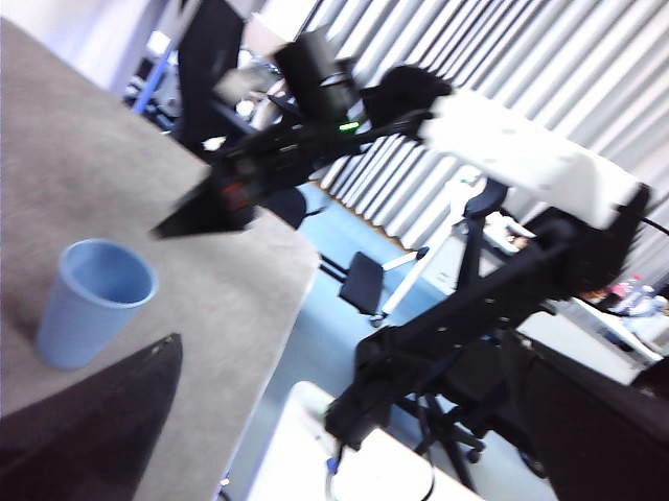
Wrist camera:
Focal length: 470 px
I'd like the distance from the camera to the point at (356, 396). 61.0 cm
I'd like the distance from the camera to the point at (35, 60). 85.3 cm
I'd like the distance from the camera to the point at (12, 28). 88.5 cm
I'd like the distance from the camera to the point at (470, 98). 44.1 cm
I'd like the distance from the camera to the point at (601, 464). 9.1 cm
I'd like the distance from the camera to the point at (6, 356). 43.4 cm
